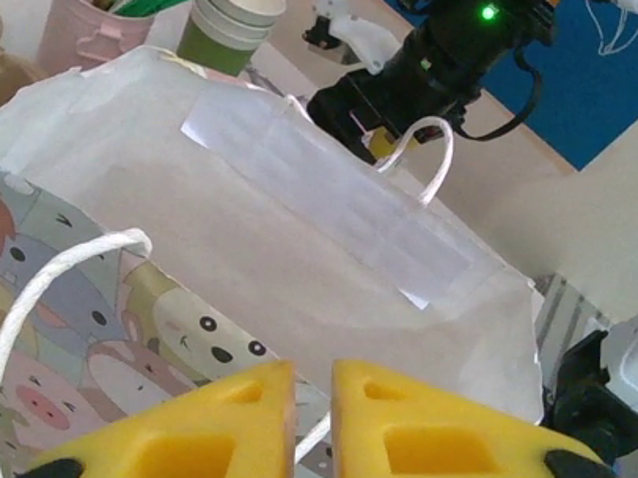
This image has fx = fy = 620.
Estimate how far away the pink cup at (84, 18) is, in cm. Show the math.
Physical span ≈ 8.5 cm
Edge pixels: (51, 9), (146, 35)
Span in the image = √((146 - 51)² + (35 - 9)²) = 98 px
Distance = focal length × physical span / span in the image = 620 × 8.5 / 98 = 53.8 cm
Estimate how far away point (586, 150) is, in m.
0.753
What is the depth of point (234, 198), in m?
0.318
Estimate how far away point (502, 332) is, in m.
0.279
